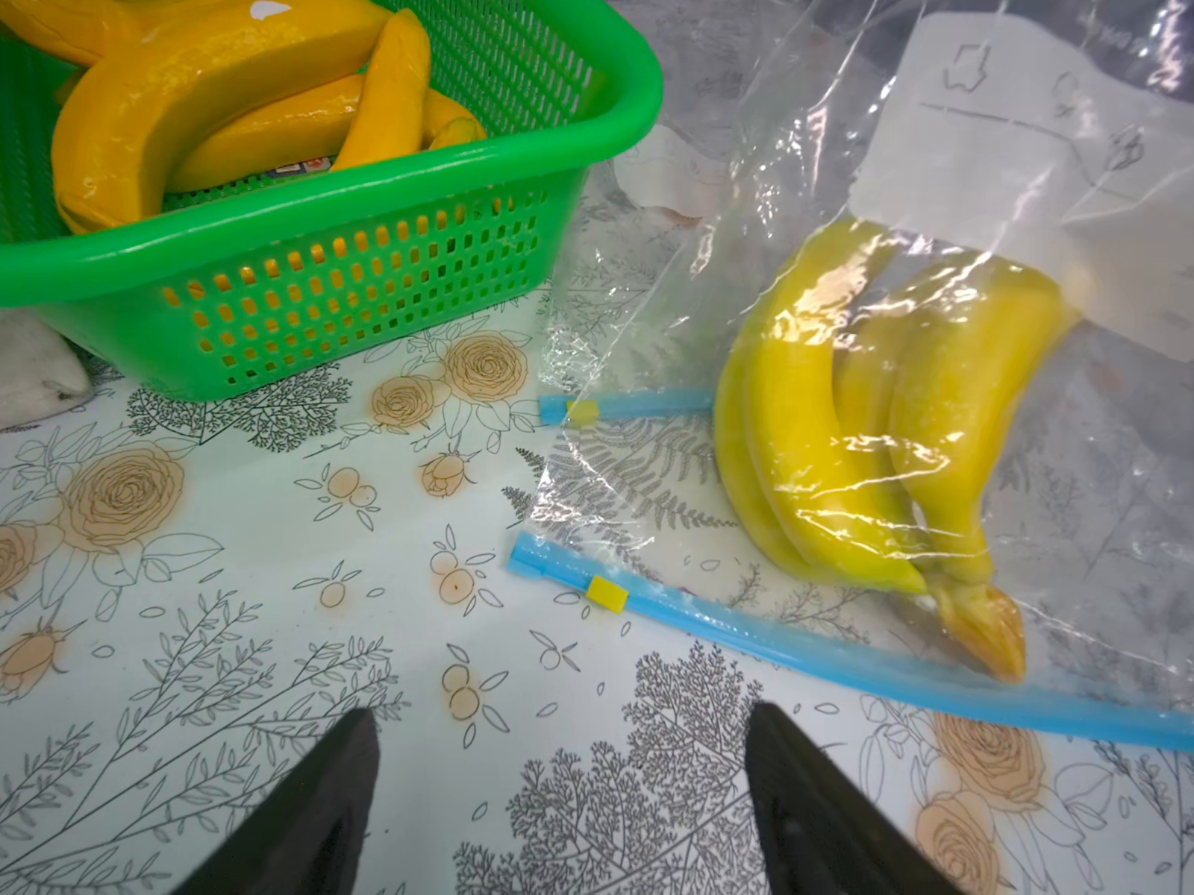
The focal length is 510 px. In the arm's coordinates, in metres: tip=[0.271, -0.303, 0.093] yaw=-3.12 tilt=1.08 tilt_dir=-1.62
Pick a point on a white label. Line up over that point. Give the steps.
White label: at (1027, 159)
Spot straight below the gripper: (523, 763)
Offset right in the image ≈ 0.130 m
Offset up in the image ≈ 0.129 m
Image right, in the arm's axes = (cos(yaw), sin(yaw)) = (cos(-3.12), sin(-3.12)) = (-1.000, -0.022)
Image up, in the arm's axes = (-sin(yaw), cos(yaw)) = (0.022, -1.000)
Move = offset right × image right + offset up × image up = 0.130 × (-1.000, -0.022) + 0.129 × (0.022, -1.000) = (-0.127, -0.132) m
Target = tip + move = (0.271, -0.303) + (-0.127, -0.132) = (0.144, -0.435) m
Distance to move = √((-0.127)² + (-0.132)²) = 0.183 m
Lined up before moving (within 0.02 m)? 0.183 ≥ 0.02, so no
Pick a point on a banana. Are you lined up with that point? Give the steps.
Banana: at (823, 498)
Spot straight below the gripper: (523, 763)
Offset right in the image ≈ 0.097 m
Offset up in the image ≈ 0.069 m
Image right, in the arm's axes = (cos(yaw), sin(yaw)) = (cos(-3.12), sin(-3.12)) = (-1.000, -0.022)
Image up, in the arm's axes = (-sin(yaw), cos(yaw)) = (0.022, -1.000)
Move = offset right × image right + offset up × image up = 0.097 × (-1.000, -0.022) + 0.069 × (0.022, -1.000) = (-0.095, -0.071) m
Target = tip + move = (0.271, -0.303) + (-0.095, -0.071) = (0.176, -0.374) m
Distance to move = √((-0.095)² + (-0.071)²) = 0.119 m
Lined up (within 0.02 m)? 0.119 ≥ 0.02, so no
